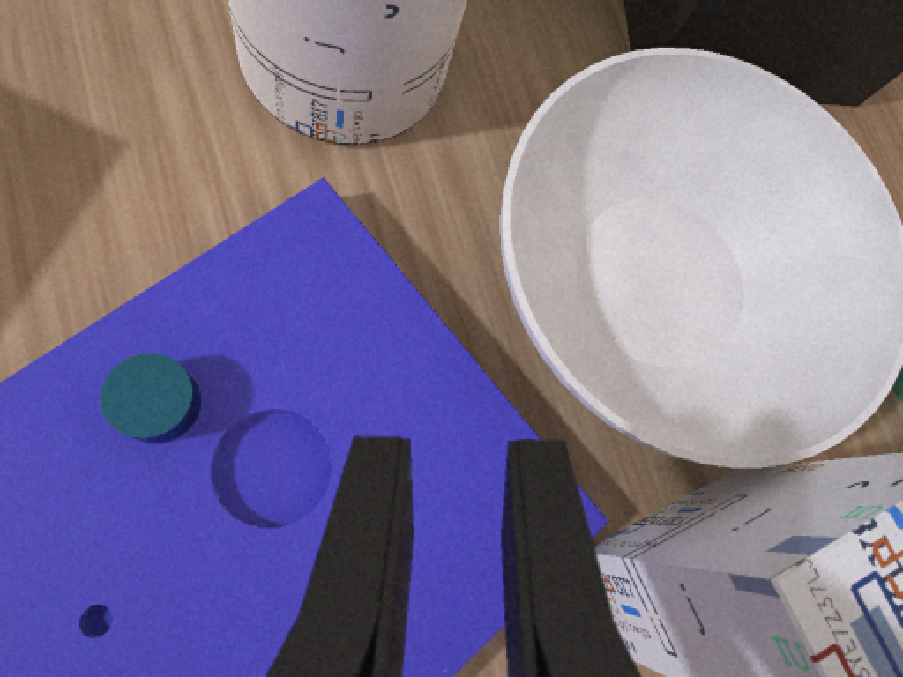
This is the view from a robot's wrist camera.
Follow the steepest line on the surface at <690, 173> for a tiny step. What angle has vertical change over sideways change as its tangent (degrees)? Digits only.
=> 33
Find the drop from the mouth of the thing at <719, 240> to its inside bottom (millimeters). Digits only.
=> 36
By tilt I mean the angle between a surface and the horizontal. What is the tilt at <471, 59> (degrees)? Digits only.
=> 0
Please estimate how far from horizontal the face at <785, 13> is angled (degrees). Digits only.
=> 90
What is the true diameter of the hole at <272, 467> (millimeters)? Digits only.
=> 33
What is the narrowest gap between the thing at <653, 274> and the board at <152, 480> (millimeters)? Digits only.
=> 17
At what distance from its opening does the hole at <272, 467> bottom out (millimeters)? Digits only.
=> 5
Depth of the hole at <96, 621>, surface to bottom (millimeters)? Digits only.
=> 5
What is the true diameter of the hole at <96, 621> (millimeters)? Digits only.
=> 8
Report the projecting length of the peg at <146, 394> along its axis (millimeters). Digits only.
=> 14
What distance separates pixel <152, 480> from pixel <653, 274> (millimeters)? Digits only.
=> 177
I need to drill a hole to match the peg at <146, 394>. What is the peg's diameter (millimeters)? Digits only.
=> 22
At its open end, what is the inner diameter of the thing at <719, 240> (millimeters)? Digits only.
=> 134
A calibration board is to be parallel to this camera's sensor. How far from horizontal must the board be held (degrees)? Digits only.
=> 18
